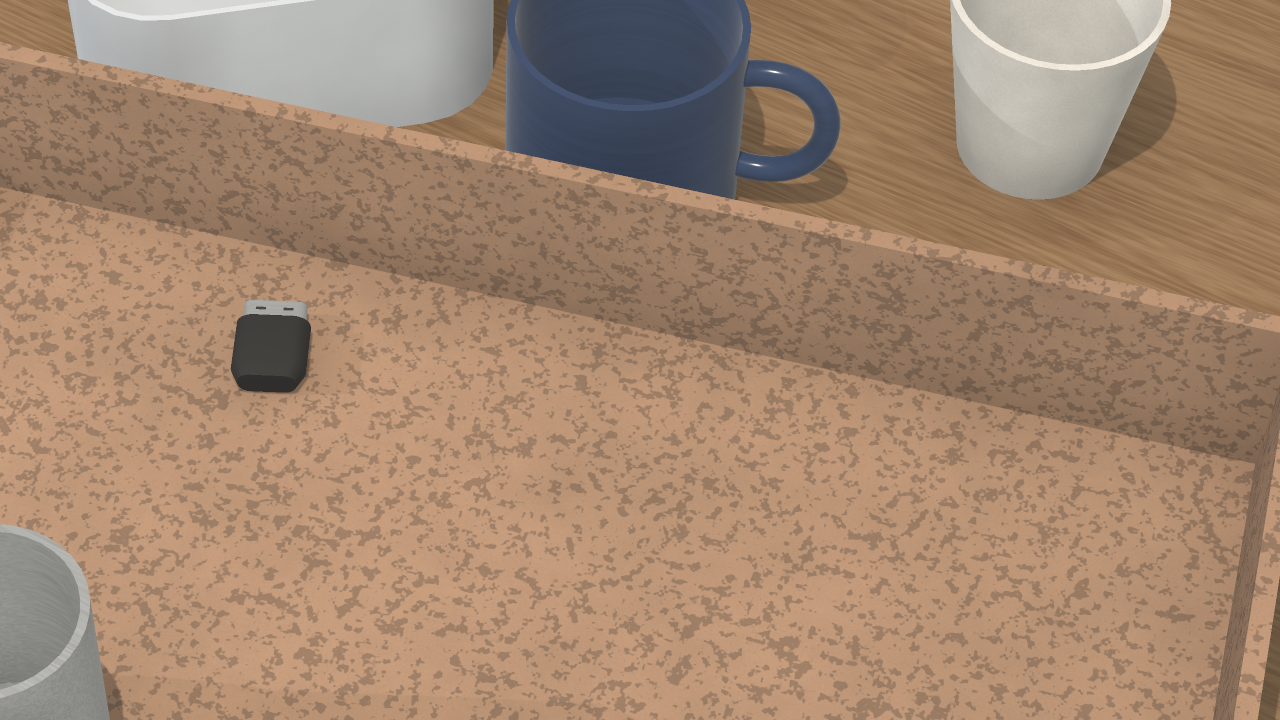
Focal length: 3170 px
1. Can you measure the mug seen at (647, 72) to the cup seen at (1041, 104) (inches)? No need to be exact.
Approx. 6 inches
2. The cup seen at (1041, 104): more than 70 inches from the lens or not? Return a boolean.
False
3. Using depth, how far is the plug seen at (271, 346) from the spot at (930, 526) (inches)? No need to be exact.
Approx. 10 inches
4. How far is the spot at (1013, 435) to the spot at (11, 309) (inches)? No need to be exact.
Approx. 15 inches
5. Let me know the depth of the spot at (63, 211). [inches] No need to be exact.
Approx. 47 inches
6. what is distance of the mug seen at (647, 72) to the camera
[inches] No need to be exact.
Approx. 49 inches
7. The plug seen at (271, 346) is how far from the camera (inches)? No need to be exact.
Approx. 45 inches
